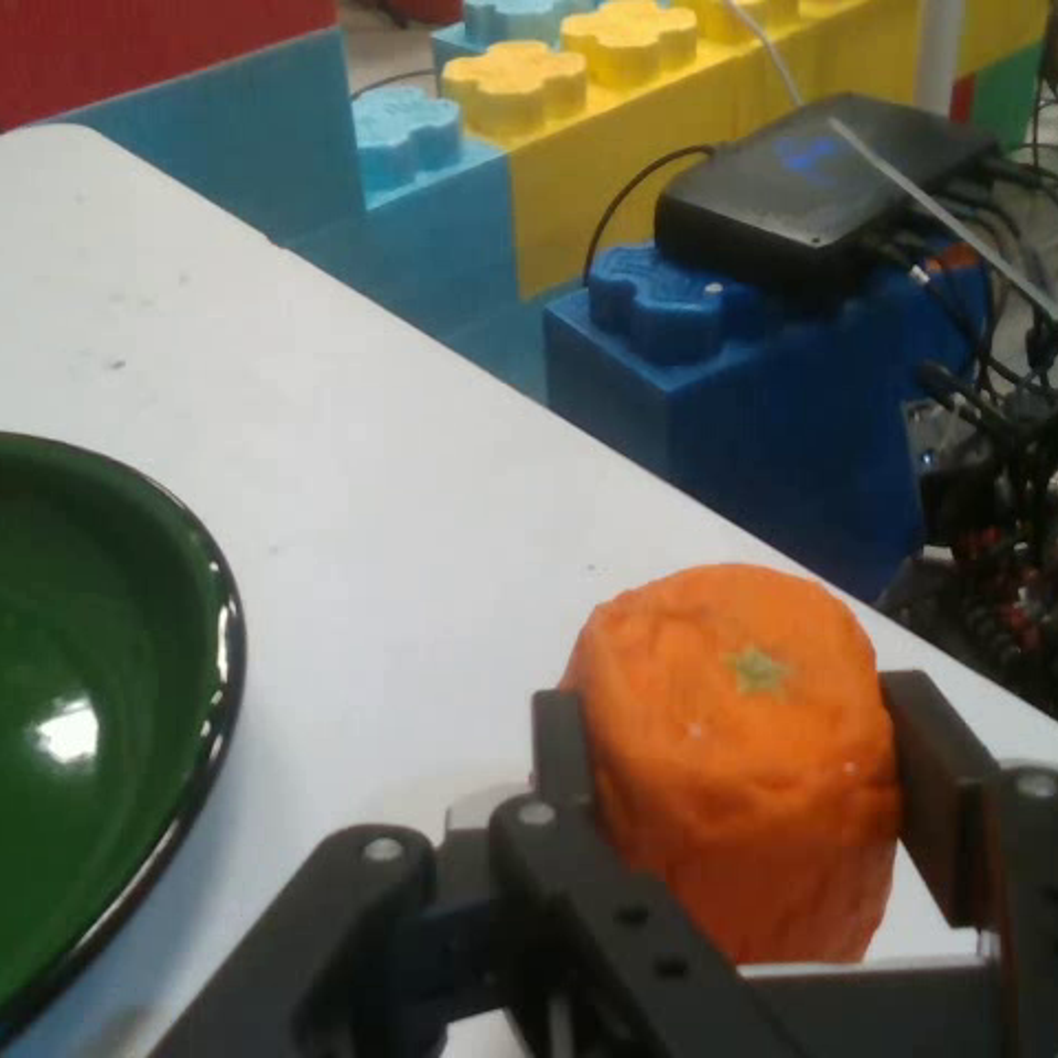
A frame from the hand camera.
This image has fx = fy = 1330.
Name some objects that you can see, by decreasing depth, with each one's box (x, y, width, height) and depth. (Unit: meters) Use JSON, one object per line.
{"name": "red toy block", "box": [950, 75, 26, 48], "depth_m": 1.736}
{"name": "yellow toy block", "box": [443, 0, 474, 300], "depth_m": 1.285}
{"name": "light blue toy block", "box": [293, 86, 225, 253], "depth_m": 1.177}
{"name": "light blue toy block", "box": [55, 29, 309, 213], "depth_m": 1.018}
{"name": "dark blue toy block", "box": [547, 245, 423, 352], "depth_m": 0.945}
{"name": "black router box", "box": [655, 95, 343, 198], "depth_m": 0.898}

